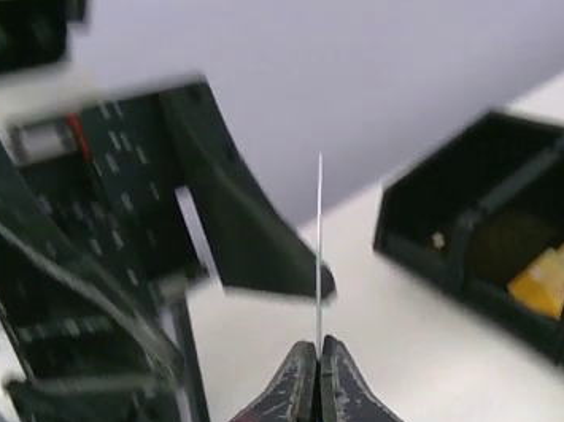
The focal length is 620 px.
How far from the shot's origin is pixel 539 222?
507 mm

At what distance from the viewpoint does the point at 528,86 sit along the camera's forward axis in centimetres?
85.0

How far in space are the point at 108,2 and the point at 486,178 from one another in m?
0.435

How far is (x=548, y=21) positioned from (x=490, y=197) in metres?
0.444

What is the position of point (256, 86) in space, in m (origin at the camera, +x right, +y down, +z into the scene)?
(-0.028, -0.147, 0.762)

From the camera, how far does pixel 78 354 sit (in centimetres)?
24.3

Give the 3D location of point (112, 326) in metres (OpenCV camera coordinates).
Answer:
(-0.059, 0.040, 0.220)

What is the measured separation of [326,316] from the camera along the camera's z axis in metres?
0.602

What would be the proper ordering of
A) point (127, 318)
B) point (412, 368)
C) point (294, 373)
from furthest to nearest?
1. point (412, 368)
2. point (127, 318)
3. point (294, 373)

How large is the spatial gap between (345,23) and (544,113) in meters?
0.257

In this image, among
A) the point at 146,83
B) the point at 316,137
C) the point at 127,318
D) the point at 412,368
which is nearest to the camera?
the point at 127,318

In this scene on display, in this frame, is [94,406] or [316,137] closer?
[94,406]

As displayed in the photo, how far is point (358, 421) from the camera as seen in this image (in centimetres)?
9.1

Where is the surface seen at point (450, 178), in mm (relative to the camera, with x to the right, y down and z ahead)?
(167, -32, 610)

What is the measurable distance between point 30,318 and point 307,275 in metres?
0.106

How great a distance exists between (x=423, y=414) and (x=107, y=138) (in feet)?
1.022

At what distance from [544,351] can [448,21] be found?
507 mm

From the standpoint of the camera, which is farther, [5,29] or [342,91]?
[342,91]

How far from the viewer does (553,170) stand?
1.633ft

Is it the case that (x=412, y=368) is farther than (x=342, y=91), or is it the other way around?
(x=342, y=91)

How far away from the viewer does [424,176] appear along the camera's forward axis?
599mm

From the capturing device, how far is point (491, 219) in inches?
19.02

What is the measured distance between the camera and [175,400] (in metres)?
0.601
